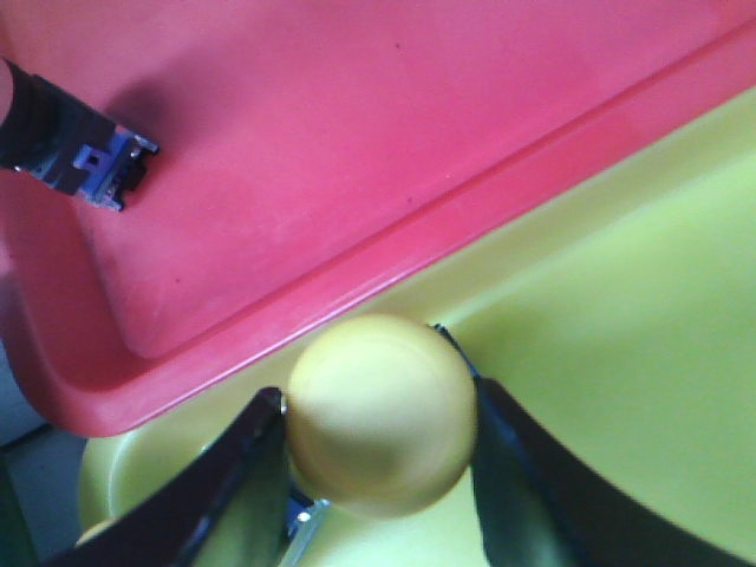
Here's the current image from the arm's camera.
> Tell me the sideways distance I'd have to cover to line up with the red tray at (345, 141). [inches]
0.6 inches to the left
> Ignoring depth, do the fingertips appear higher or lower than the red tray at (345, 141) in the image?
lower
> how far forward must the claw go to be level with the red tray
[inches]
4.4 inches
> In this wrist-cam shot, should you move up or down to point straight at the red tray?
up
